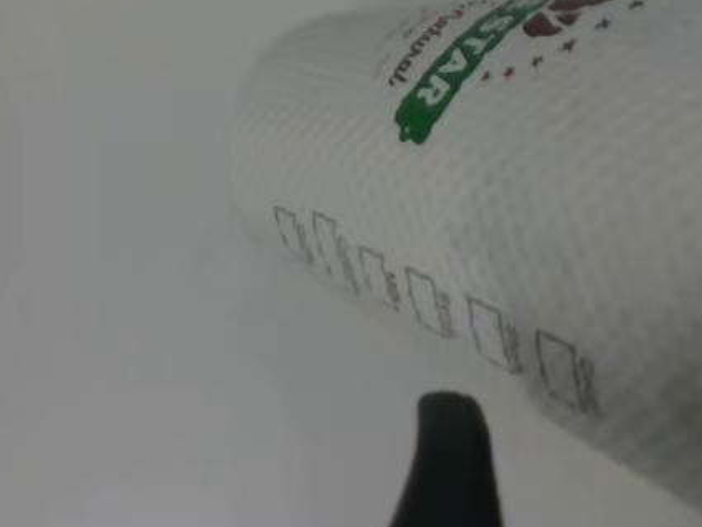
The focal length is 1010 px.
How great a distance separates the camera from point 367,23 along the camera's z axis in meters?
0.195

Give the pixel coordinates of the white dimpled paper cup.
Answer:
(578, 222)

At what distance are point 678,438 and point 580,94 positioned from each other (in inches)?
1.91

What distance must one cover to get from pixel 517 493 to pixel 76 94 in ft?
0.648

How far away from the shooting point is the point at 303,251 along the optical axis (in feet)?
0.639

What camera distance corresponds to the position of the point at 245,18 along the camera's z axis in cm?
28.9

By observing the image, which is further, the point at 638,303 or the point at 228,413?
the point at 228,413

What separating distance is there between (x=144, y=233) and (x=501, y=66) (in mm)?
191

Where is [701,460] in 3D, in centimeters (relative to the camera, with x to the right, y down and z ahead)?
(4.5, 2.5, 13.2)

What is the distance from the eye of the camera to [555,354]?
144 millimetres

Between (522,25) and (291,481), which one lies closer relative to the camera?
(522,25)

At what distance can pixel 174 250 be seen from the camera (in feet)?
1.033

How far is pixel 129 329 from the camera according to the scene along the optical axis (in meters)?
0.331

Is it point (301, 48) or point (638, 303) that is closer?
point (638, 303)

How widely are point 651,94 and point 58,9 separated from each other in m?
0.257

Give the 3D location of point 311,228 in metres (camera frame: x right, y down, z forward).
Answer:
(-0.007, -0.006, 0.187)

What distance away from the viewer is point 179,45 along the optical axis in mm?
307

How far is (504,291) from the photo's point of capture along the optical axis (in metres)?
0.149
